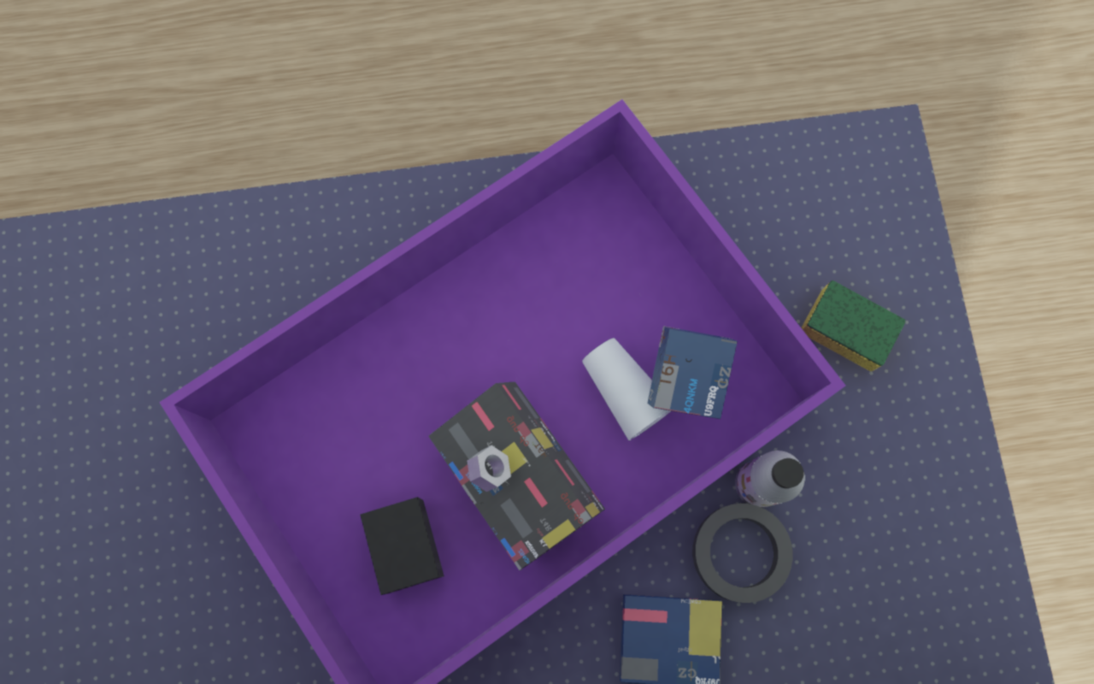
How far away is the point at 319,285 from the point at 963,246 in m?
1.42

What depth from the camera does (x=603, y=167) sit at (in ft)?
3.98

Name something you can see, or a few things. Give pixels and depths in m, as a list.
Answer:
- box (670, 640): 1.075 m

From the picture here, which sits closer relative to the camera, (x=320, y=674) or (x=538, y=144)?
(x=320, y=674)

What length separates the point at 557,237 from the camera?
1194 millimetres

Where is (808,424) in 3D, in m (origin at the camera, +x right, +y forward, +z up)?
(0.306, 1.149, -0.096)

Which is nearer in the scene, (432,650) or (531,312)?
(432,650)

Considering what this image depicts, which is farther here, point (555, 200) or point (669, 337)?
point (555, 200)

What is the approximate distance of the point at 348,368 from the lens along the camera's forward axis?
45.60 inches

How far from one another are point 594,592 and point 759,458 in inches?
9.55

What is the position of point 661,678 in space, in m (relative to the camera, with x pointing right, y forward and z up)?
(0.125, 1.066, -0.364)

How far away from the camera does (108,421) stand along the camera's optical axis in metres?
1.15

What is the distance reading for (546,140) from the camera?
2.07 metres

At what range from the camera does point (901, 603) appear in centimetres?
110.5

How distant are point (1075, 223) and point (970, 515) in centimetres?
118.0

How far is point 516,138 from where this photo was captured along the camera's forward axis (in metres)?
2.07

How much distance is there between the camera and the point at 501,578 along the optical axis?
110.6cm

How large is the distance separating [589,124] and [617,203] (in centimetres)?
13.3
